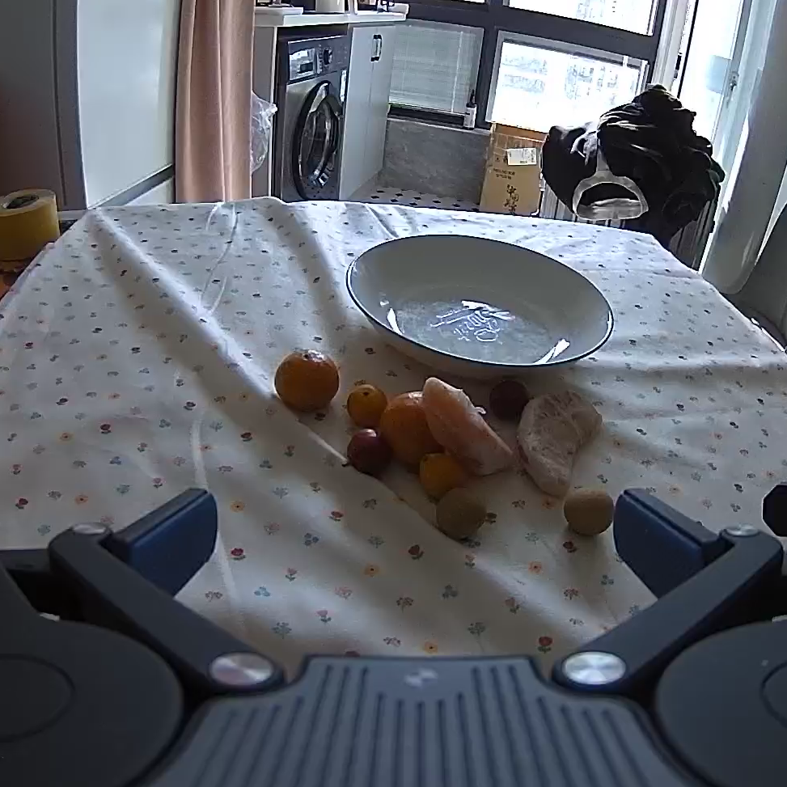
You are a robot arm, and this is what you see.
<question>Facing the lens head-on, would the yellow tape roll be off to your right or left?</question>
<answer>right</answer>
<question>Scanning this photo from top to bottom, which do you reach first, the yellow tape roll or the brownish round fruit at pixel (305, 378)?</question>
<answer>the yellow tape roll</answer>
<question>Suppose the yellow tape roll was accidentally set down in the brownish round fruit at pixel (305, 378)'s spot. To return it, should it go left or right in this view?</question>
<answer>left</answer>
